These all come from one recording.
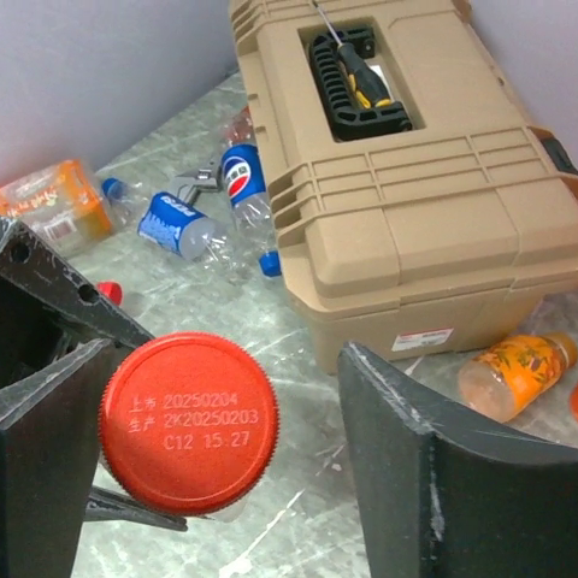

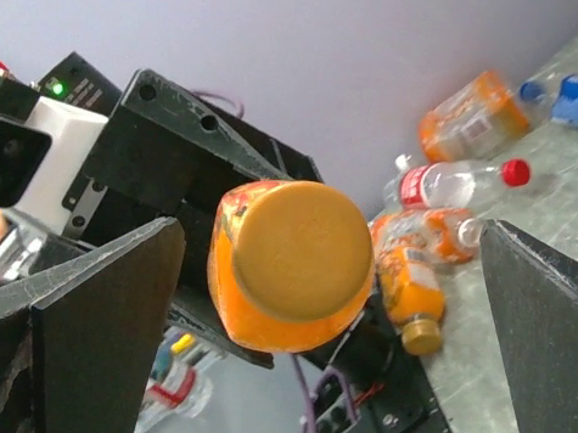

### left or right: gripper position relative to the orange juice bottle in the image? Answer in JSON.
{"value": "left"}

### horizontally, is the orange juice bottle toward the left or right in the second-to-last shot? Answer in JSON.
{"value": "right"}

